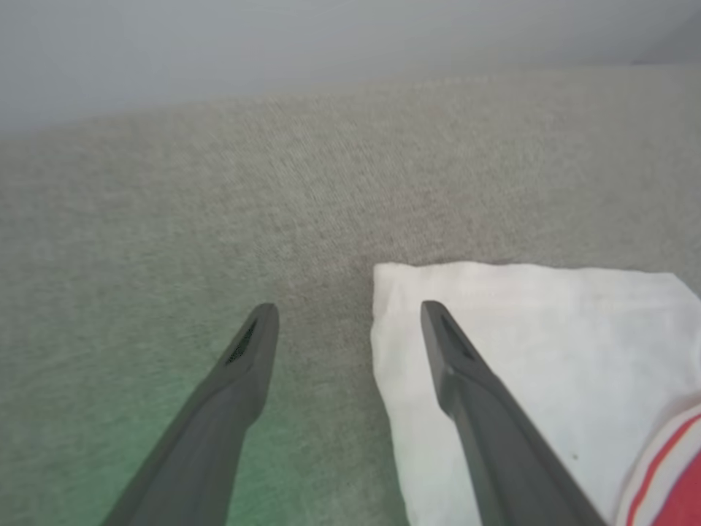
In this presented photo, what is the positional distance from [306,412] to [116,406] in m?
0.069

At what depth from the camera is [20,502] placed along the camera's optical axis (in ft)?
0.375

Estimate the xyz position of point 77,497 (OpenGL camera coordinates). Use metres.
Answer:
(-0.092, -0.079, -0.118)

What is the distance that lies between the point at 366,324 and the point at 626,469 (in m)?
0.135

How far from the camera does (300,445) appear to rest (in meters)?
0.137

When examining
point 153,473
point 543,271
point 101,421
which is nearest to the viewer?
point 153,473

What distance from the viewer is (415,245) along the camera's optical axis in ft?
0.584

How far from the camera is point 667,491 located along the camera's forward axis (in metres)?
0.153

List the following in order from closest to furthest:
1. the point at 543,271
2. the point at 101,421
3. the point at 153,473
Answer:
the point at 153,473
the point at 101,421
the point at 543,271

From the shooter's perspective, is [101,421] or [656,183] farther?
[656,183]

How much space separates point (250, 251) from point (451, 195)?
106mm

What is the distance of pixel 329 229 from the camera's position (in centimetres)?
17.1

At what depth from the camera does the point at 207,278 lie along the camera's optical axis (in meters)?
0.152

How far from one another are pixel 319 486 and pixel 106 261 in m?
0.122

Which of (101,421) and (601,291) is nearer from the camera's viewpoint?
(101,421)

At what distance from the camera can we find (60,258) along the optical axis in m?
0.143

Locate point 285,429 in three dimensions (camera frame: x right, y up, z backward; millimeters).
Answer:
(-25, -63, -138)

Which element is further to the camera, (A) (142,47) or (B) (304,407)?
(A) (142,47)

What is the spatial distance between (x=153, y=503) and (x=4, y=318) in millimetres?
129

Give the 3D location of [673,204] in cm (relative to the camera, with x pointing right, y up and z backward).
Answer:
(22.6, 4.1, -23.7)

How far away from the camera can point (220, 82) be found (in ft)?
0.911

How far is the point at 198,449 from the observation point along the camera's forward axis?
0.064 metres

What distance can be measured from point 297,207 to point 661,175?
263 millimetres
